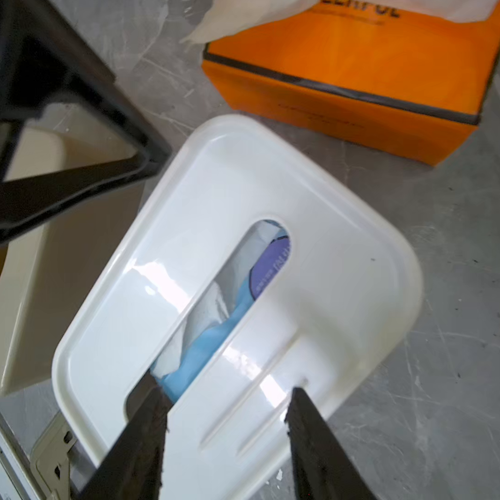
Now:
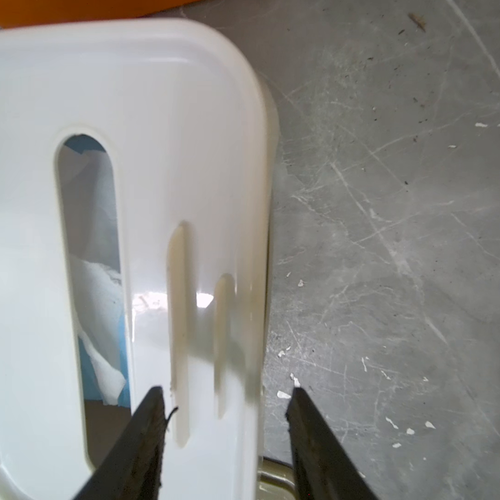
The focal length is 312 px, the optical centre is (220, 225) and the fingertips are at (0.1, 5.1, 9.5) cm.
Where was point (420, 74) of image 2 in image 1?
out of view
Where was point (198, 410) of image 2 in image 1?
[227, 436]
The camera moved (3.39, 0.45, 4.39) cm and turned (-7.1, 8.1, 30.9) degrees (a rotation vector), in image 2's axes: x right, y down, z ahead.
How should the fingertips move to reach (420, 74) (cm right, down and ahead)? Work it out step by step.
In image 1: out of view, so can't triangulate
Depth ~ 17.8 cm
Right of the camera ~ 11.4 cm
Down from the camera ~ -8.0 cm
From the fingertips = (right, down, depth) - fingertips = (11.4, -8.0, 17.8) - (0.1, 5.1, 9.5) = (11.3, -13.1, 8.3) cm
If I closed now, would that point be between the fingertips? no
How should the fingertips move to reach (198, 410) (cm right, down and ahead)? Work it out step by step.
In image 1: (227, 436)
Lens distortion: small, but non-square pixels can throw off triangulation
Depth ~ 12.6 cm
Right of the camera ~ -0.9 cm
Down from the camera ~ 7.0 cm
From the fingertips = (right, down, depth) - fingertips = (-0.9, 7.0, 12.6) - (0.1, 5.1, 9.5) = (-1.0, 1.9, 3.1) cm
If I closed now, would that point be between the fingertips? no
